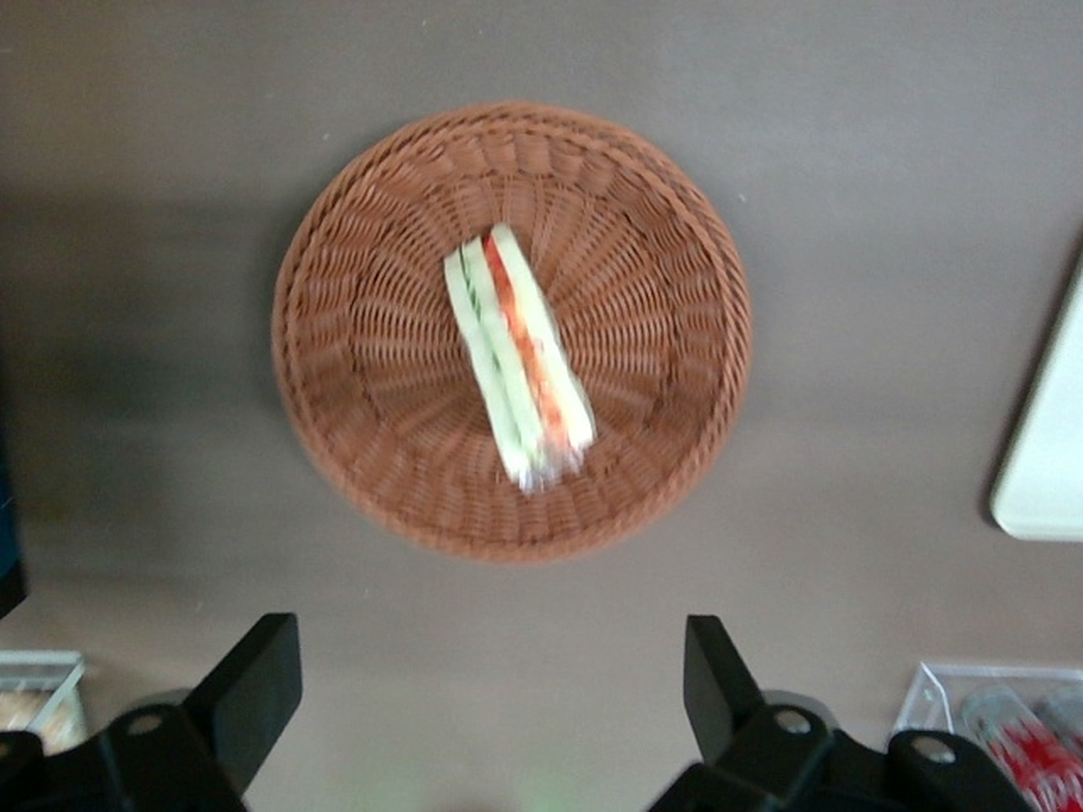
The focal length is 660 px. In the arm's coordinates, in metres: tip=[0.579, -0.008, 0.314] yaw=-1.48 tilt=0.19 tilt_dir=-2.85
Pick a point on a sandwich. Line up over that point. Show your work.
Sandwich: pixel (515, 357)
Where the gripper would land: (505, 376)
Gap right in the image ≈ 0.005 m
Gap up in the image ≈ 0.009 m
Image right, in the arm's axes = (cos(yaw), sin(yaw)) = (cos(-1.48), sin(-1.48)) = (0.091, -0.996)
Image up, in the arm's axes = (-sin(yaw), cos(yaw)) = (0.996, 0.091)
Move = gap right × image right + gap up × image up = 0.005 × (0.091, -0.996) + 0.009 × (0.996, 0.091) = (0.009, -0.004) m
New position = tip + move = (0.579, -0.008) + (0.009, -0.004) = (0.588, -0.012) m
Length of the move = √(0.009² + (-0.004)²) = 0.010 m
Lined up before moving (within 0.02 m)? 0.010 < 0.02, so yes
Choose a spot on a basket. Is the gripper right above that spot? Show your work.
Basket: pixel (366, 220)
Where the gripper would land: (505, 376)
Gap right in the image ≈ -0.082 m
Gap up in the image ≈ 0.079 m
Image right, in the arm's axes = (cos(yaw), sin(yaw)) = (cos(-1.48), sin(-1.48)) = (0.091, -0.996)
Image up, in the arm's axes = (-sin(yaw), cos(yaw)) = (0.996, 0.091)
Move = gap right × image right + gap up × image up = -0.082 × (0.091, -0.996) + 0.079 × (0.996, 0.091) = (0.071, 0.089) m
New position = tip + move = (0.579, -0.008) + (0.071, 0.089) = (0.650, 0.081) m
Length of the move = √(0.071² + 0.089²) = 0.114 m
Lined up (within 0.02 m)? 0.114 ≥ 0.02, so no
